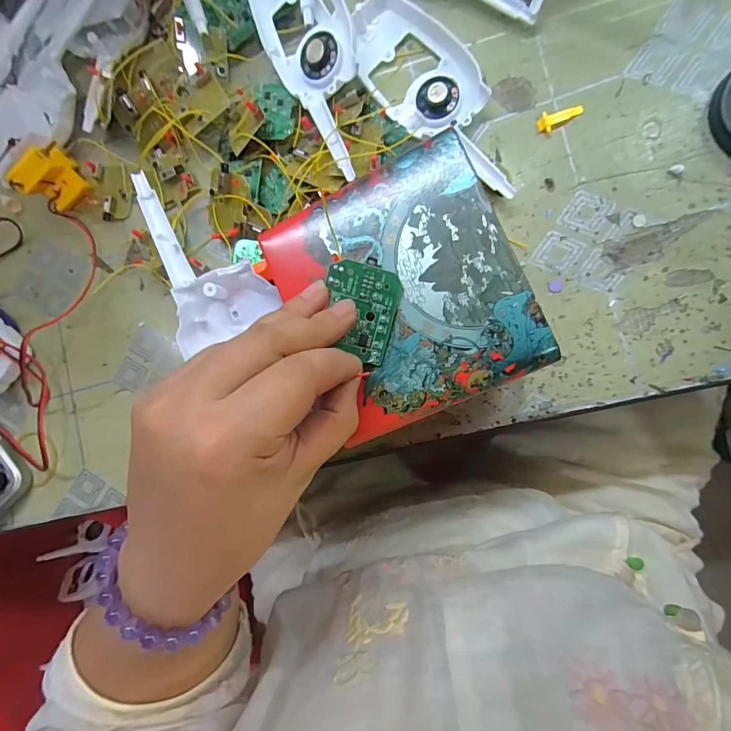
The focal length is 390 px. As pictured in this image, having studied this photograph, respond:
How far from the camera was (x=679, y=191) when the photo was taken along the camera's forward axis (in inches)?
9.68

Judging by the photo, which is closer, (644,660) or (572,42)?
(644,660)

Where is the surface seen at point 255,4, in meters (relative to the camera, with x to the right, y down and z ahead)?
(-0.076, -0.249, 0.284)

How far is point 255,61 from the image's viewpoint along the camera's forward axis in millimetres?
310

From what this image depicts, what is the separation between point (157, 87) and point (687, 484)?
1.784 feet

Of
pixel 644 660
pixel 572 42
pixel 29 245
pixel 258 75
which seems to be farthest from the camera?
pixel 29 245

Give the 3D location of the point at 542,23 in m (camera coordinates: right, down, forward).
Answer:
(0.117, -0.225, 0.270)

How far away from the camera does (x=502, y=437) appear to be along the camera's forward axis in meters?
0.41

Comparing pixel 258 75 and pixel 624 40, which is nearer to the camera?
pixel 624 40

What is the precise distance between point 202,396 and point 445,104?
255mm

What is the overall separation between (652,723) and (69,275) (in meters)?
0.47

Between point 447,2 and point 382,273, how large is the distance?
0.784 ft

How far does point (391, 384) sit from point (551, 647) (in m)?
0.15

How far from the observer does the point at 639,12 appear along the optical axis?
0.845 ft

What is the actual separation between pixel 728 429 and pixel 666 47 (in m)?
0.77

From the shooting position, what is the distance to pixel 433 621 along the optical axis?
212 mm

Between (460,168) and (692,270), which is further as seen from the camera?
(692,270)

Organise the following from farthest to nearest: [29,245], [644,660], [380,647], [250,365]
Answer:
[29,245] > [380,647] > [644,660] > [250,365]

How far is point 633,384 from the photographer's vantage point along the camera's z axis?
0.24m

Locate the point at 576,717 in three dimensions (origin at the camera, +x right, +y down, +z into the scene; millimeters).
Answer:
(89, 149, 159)

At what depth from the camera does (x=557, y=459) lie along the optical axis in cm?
36.9

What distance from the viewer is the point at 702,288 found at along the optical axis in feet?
0.78

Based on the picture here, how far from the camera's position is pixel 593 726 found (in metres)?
0.16
